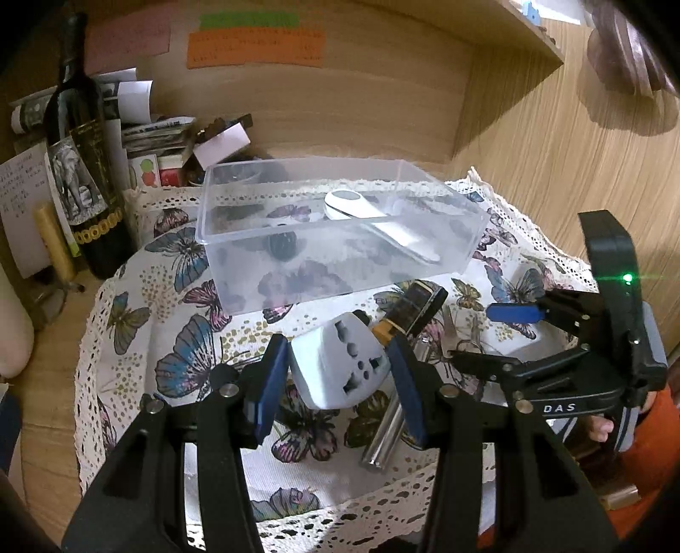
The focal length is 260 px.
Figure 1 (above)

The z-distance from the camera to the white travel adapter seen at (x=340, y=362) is 10.1 centimeters.
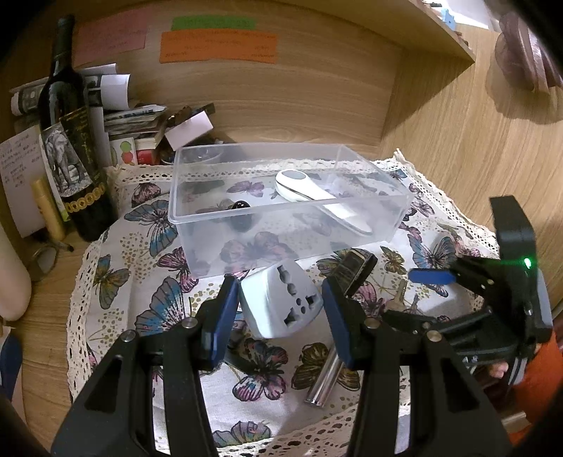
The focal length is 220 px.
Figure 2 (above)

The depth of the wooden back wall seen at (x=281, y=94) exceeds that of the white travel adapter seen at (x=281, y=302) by 26.5 centimeters.
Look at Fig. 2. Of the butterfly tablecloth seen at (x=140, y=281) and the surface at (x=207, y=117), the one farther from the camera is the surface at (x=207, y=117).
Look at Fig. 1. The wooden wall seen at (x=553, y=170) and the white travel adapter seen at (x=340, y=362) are 44.8 centimeters apart.
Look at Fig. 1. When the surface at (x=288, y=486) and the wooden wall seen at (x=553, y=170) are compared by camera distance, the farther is the wooden wall seen at (x=553, y=170).
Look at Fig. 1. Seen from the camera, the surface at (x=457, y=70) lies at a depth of 36.7 centimeters.
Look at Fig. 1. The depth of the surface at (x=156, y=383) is 12.9 centimeters.
